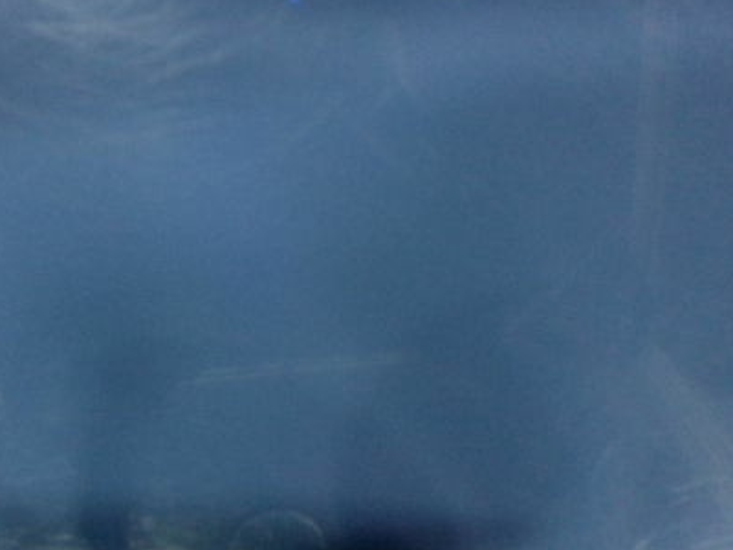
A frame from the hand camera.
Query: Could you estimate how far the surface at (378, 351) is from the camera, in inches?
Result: 5.1
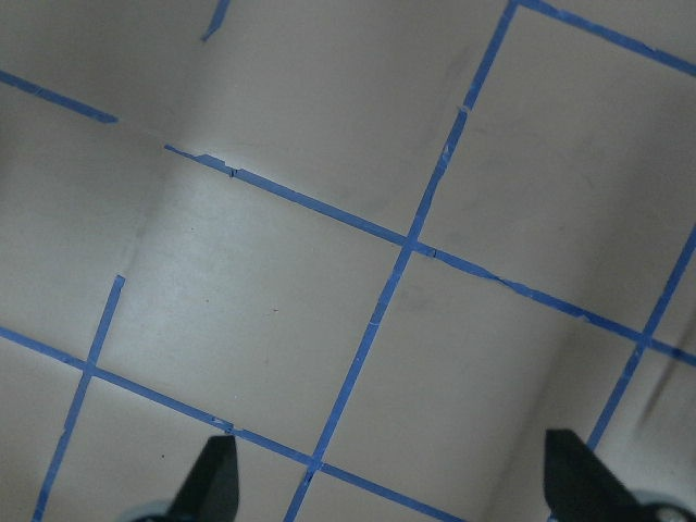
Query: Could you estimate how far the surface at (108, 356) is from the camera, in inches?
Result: 19.9
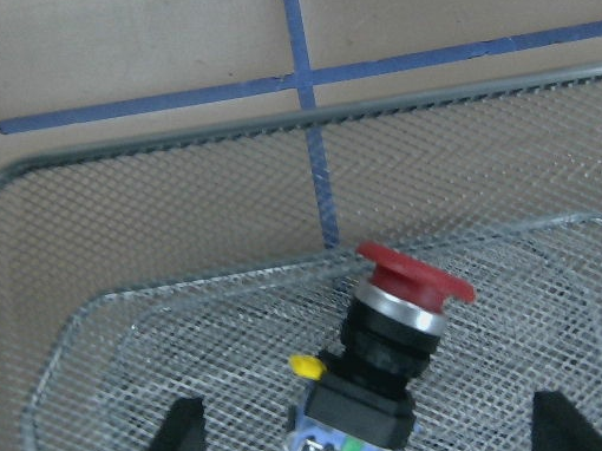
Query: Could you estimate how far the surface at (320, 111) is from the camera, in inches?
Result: 7.5
